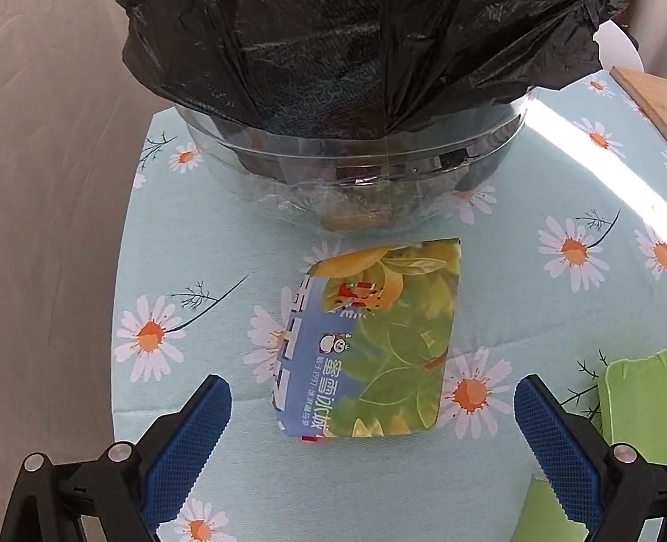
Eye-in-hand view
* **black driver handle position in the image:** Not in frame
* **camera-to-pixel (473, 26) distance:** 7.9 centimeters
* **pixel (398, 0) camera range:** 7.6 centimeters
* **line length the flattened drink carton at pixel (372, 337) to pixel (537, 128):** 26.0 centimeters
* **bin (x, y):** (372, 50)
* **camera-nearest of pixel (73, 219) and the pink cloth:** No pink cloth in view
